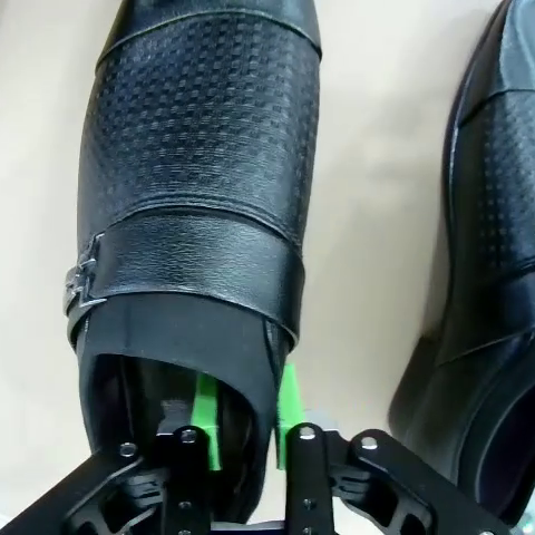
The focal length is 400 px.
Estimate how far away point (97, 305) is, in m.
0.10
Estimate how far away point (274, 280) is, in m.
0.11
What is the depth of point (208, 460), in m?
0.09
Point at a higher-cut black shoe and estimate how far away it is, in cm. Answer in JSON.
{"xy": [185, 284], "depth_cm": 9.9}
